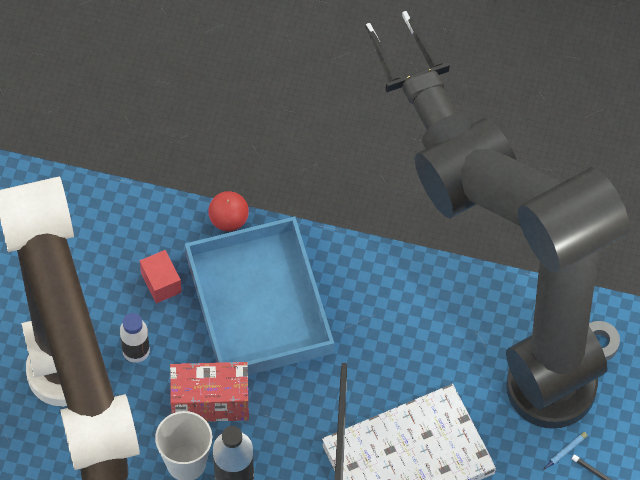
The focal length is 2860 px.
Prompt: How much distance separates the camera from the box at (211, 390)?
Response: About 4.35 meters.

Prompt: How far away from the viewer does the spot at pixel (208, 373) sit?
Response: About 4.36 meters.

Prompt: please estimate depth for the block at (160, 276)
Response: About 4.47 meters.

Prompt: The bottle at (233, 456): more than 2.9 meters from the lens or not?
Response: Yes.

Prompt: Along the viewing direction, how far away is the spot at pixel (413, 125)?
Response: About 5.56 meters.

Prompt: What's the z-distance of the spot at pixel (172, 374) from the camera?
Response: About 4.36 meters.

